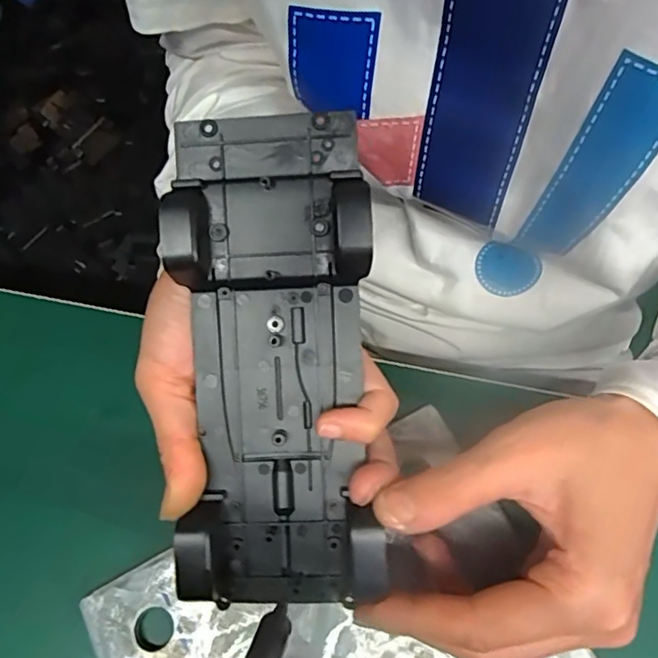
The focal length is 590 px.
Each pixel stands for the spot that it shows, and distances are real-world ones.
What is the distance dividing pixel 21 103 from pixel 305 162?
38.54 inches

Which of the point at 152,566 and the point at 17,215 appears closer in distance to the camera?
the point at 152,566

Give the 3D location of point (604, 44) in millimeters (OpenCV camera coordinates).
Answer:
(100, -103, 212)

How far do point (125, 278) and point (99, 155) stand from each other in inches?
8.35

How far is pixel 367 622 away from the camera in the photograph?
0.227 m

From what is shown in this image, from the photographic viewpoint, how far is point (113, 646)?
0.874 feet

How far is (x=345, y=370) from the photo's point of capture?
9.32 inches

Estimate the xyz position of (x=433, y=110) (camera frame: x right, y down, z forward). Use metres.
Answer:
(0.046, -0.096, 0.258)

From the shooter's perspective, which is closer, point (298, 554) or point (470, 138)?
point (298, 554)

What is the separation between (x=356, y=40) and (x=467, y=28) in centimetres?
4.5

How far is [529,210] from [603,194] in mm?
36

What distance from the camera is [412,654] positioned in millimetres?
262

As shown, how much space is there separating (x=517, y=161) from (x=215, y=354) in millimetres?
160

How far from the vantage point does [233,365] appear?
23.9 centimetres

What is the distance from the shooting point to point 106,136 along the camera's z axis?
0.897 meters

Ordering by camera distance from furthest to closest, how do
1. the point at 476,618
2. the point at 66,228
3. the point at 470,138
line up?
the point at 66,228
the point at 470,138
the point at 476,618

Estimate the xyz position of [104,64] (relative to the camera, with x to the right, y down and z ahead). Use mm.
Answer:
(-362, -426, 943)

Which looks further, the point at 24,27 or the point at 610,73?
the point at 24,27

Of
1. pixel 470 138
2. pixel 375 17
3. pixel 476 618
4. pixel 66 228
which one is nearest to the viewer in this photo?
pixel 476 618

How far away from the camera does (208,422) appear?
9.41 inches

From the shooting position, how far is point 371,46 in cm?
24.1

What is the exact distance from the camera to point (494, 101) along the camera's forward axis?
0.249m

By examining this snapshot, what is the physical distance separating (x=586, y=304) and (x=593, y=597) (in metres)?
0.208
